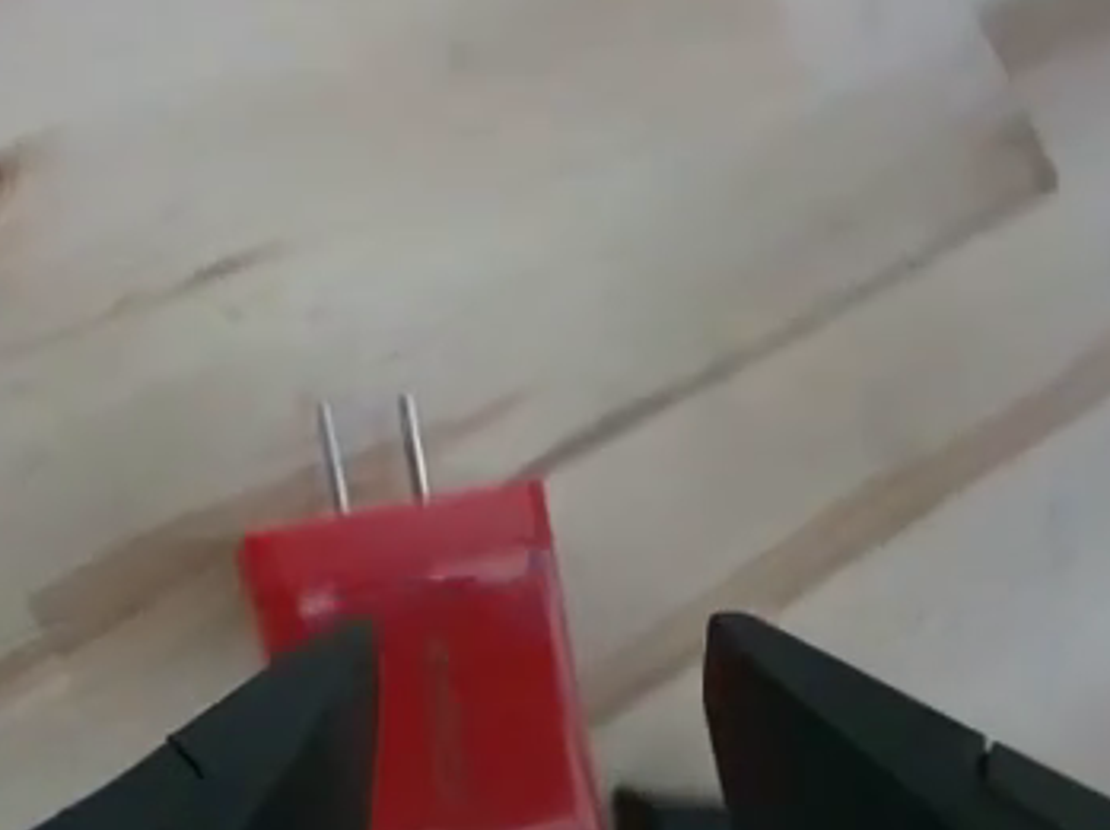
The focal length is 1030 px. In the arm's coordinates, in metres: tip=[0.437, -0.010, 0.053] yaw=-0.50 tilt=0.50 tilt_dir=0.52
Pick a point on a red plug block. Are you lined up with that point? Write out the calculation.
Red plug block: pixel (450, 682)
Going straight down, the gripper lands at: (452, 625)
Error right in the picture ≈ -0.001 m
Error up in the picture ≈ -0.007 m
Picture right, in the arm's axes = (cos(yaw), sin(yaw)) = (cos(-0.50), sin(-0.50)) = (0.878, -0.479)
Picture up, in the arm's axes = (-sin(yaw), cos(yaw)) = (0.479, 0.878)
Move = error right · picture right + error up · picture up = -0.001 · (0.878, -0.479) + (-0.007) · (0.479, 0.878) = (-0.004, -0.006) m
New position = tip + move = (0.437, -0.010) + (-0.004, -0.006) = (0.433, -0.016) m
Distance to move = √((-0.004)² + (-0.006)²) = 0.007 m
Lined up (within 0.02 m)? 0.007 < 0.02, so yes
